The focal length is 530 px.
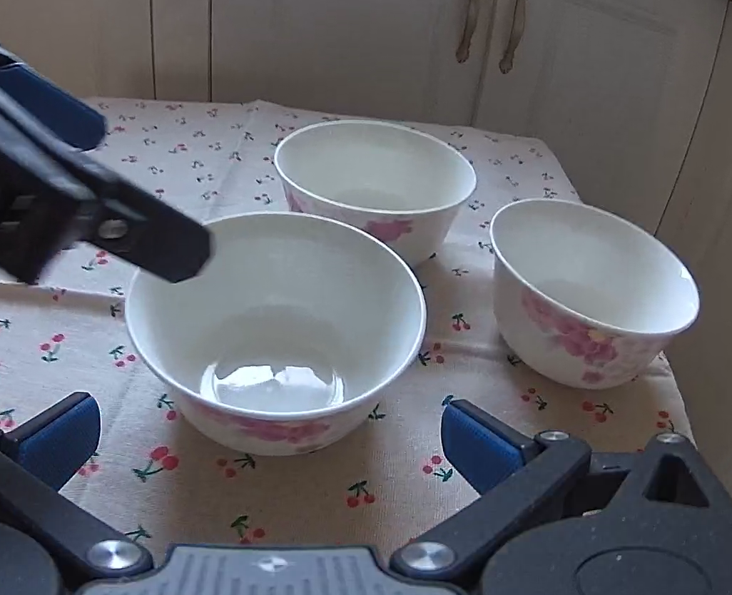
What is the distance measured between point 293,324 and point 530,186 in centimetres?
27.2

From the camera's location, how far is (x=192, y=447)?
0.634 ft

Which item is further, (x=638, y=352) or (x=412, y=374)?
(x=412, y=374)

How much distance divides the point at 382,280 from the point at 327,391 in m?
0.050

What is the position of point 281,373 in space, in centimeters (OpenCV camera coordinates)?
(-3.3, 3.1, 21.0)

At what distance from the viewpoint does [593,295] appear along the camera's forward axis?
282 millimetres

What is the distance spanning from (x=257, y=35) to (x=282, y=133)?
0.317 m

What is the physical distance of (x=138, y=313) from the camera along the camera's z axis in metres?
0.170

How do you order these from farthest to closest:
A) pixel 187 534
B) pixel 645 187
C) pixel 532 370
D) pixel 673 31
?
pixel 645 187
pixel 673 31
pixel 532 370
pixel 187 534

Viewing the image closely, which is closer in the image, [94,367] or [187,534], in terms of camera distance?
[187,534]

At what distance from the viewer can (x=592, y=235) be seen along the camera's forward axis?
27.5 centimetres

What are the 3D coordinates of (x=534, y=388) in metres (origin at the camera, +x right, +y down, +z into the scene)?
(0.081, 0.043, 0.241)

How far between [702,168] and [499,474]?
818mm

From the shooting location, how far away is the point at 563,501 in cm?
8.3

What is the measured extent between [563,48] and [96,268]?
2.170 feet

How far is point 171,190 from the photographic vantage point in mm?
341

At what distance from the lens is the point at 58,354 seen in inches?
8.51

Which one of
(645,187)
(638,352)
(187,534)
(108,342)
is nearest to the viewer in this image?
(187,534)

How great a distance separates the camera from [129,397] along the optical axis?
0.677ft

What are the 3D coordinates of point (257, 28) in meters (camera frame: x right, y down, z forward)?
(-0.136, -0.365, 0.644)

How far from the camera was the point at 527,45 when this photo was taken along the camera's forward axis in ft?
2.126

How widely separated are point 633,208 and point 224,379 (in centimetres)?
80.6
